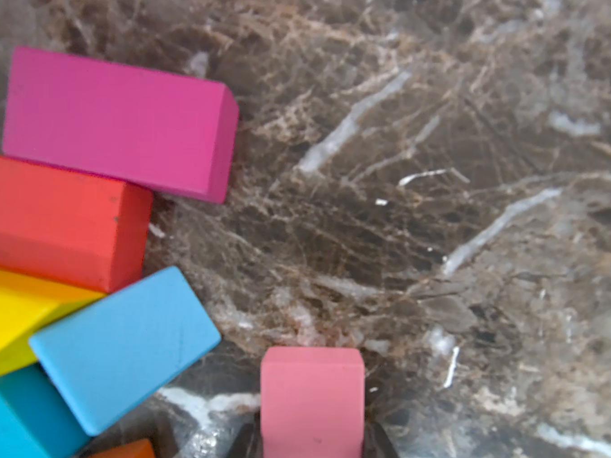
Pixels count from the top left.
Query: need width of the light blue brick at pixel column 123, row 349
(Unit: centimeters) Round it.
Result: 3 cm
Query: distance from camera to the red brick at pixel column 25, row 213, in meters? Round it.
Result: 0.08 m
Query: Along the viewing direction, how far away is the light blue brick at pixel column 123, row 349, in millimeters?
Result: 81 mm
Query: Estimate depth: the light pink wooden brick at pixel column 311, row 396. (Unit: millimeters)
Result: 84 mm
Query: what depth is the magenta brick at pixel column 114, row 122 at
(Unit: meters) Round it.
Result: 0.08 m
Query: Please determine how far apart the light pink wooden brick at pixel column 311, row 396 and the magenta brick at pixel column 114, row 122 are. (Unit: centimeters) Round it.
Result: 9 cm
